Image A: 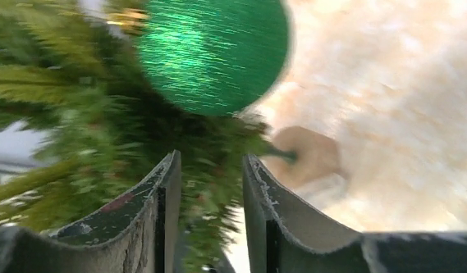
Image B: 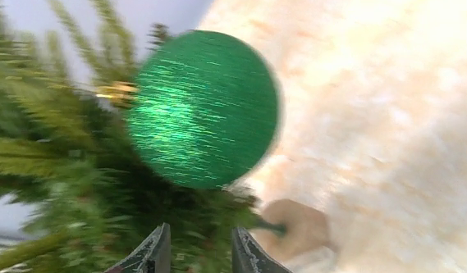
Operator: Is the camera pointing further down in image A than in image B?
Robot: yes
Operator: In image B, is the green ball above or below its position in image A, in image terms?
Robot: below
